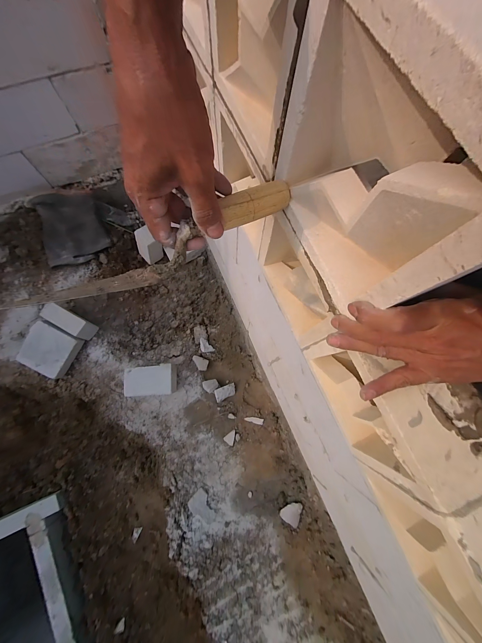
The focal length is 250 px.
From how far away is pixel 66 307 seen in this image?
1075 millimetres

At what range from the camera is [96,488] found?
1043 millimetres

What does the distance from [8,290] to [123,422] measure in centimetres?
76.6

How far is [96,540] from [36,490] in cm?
32.2

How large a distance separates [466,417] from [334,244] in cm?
22.3

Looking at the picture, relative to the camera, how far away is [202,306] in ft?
3.858

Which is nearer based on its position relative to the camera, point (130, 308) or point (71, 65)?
point (71, 65)

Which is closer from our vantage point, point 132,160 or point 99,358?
point 132,160

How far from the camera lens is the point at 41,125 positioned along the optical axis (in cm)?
87.9

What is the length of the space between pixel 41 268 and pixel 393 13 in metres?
1.375

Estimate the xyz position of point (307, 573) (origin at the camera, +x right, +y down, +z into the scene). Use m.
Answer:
(0.226, 0.859, 0.841)

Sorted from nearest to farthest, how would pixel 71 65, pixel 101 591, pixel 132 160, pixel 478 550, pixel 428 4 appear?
pixel 428 4 < pixel 132 160 < pixel 478 550 < pixel 71 65 < pixel 101 591

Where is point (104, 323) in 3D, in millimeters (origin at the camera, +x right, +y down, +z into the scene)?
(-595, 8, 1078)

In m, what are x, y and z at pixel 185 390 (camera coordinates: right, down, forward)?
(-0.226, 0.280, 0.998)

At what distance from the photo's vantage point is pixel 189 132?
6.45 inches

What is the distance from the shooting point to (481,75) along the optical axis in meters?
0.098

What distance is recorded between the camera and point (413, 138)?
0.595 ft

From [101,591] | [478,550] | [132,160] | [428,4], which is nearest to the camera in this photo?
[428,4]

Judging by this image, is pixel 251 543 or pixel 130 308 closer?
pixel 251 543

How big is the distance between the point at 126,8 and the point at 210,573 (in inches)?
47.56

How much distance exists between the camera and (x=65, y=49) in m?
0.746

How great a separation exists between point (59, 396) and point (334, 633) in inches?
49.16

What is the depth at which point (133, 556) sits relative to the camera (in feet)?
3.254
